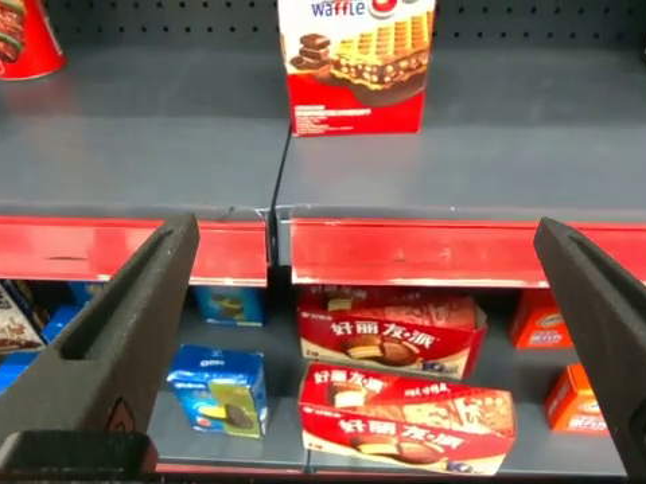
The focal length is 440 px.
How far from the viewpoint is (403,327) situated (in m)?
0.543

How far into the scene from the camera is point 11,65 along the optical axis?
40.7cm

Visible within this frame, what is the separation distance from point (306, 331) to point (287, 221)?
1.165 ft

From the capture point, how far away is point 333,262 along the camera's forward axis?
252 mm

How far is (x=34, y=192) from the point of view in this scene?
27.4 cm

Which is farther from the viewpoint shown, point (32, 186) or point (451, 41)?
point (451, 41)

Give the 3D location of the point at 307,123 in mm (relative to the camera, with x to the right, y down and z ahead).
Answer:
(-10, -83, 307)

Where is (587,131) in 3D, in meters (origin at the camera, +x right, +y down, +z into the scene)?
(0.193, -0.081, 0.313)

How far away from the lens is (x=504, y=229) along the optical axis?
0.245m

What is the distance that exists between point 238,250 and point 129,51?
0.314 metres

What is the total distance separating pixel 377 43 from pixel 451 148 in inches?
3.31

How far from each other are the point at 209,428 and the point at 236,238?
1.229 feet

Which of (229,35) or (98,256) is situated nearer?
(98,256)

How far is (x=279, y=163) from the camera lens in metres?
0.292

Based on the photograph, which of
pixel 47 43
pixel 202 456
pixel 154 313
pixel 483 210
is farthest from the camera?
pixel 202 456

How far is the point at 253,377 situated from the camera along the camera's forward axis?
1.548 ft

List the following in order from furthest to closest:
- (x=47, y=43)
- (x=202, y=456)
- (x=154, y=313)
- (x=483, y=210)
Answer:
(x=202, y=456), (x=47, y=43), (x=483, y=210), (x=154, y=313)

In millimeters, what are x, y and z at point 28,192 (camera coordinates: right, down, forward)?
(-177, -30, 274)

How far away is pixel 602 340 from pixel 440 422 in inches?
15.65

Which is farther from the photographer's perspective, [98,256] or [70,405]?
[98,256]

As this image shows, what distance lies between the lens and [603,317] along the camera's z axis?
0.292 feet

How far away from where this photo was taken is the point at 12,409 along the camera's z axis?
6.8 centimetres

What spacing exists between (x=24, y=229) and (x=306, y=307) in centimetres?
34.9
